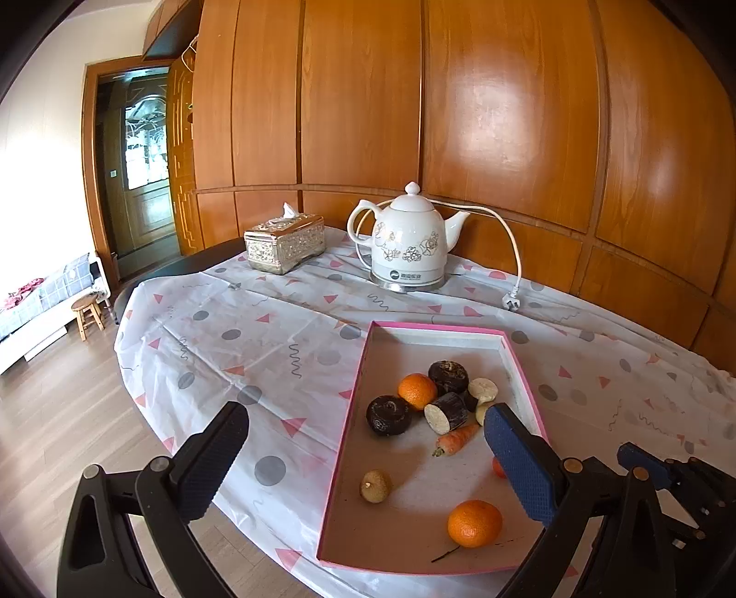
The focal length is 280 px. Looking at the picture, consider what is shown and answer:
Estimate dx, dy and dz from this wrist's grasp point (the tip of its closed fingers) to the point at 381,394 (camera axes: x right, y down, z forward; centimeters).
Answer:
(1.8, 4.5, 16.7)

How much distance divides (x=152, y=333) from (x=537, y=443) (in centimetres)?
52.8

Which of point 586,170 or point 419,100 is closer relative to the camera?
point 586,170

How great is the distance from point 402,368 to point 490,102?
53.1 cm

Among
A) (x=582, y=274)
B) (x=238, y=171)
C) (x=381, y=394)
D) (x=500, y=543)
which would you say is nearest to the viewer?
(x=500, y=543)

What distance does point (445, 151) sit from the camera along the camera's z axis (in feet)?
1.643

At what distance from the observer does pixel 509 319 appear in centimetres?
40.9

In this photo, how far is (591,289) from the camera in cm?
44.6

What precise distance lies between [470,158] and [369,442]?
544 millimetres

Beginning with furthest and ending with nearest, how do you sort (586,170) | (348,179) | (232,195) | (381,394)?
(232,195) → (348,179) → (586,170) → (381,394)

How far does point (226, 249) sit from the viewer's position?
0.757m

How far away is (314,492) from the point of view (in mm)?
203

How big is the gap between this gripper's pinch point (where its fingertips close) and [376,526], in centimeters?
13.1

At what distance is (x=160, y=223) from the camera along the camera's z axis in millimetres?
3148

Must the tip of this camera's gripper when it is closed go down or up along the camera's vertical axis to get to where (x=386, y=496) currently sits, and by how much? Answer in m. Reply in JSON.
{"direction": "down", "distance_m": 0.100}

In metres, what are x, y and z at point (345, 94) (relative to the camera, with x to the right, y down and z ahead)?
(-0.050, -0.566, 0.539)

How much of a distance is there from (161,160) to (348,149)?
423.5 centimetres

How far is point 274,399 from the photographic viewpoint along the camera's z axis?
0.291m

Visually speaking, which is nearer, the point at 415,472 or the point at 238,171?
the point at 415,472

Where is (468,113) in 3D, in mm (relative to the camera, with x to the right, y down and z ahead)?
(210, -418, 430)

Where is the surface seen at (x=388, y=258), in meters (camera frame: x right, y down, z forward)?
(0.041, -0.111, 0.497)

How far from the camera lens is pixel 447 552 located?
15.2 centimetres

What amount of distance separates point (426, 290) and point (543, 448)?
1.518 feet

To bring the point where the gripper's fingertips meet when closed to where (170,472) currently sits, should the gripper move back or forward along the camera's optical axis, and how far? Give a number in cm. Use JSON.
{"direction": "back", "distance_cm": 7.2}

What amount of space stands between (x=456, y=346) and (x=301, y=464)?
0.249 metres

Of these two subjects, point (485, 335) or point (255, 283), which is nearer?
point (485, 335)

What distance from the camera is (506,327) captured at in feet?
1.328
